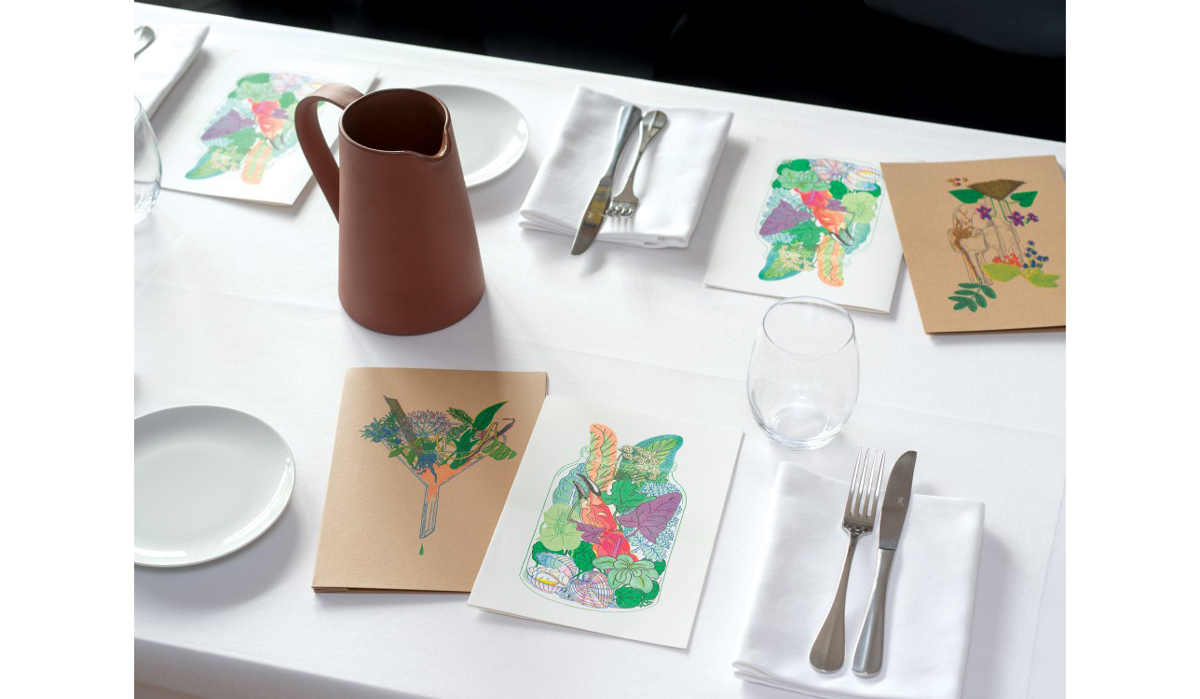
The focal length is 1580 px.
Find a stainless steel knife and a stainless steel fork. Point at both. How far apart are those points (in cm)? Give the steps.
Stainless steel knife: pixel (884, 567), depth: about 117.1 cm
Stainless steel fork: pixel (854, 527), depth: about 120.0 cm
Gap across the image: about 3.2 cm
Depth gap = 120.0 - 117.1 = 2.9 cm
Distance = sqrt(gap across the image^2 + depth gap^2) = sqrt(3.2^2 + 2.9^2) = 4.3 cm
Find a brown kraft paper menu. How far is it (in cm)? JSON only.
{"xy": [420, 474], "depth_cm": 125.2}
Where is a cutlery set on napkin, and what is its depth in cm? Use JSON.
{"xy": [655, 173], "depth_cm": 150.6}
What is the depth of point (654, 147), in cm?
153.6
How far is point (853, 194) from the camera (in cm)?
148.7
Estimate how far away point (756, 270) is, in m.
1.416
